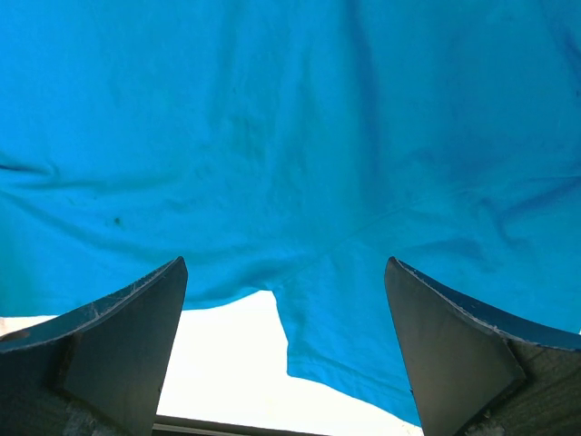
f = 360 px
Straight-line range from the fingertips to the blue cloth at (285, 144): 11.5 centimeters.
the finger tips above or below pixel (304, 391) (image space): Above.
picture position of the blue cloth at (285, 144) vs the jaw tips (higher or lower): Higher.
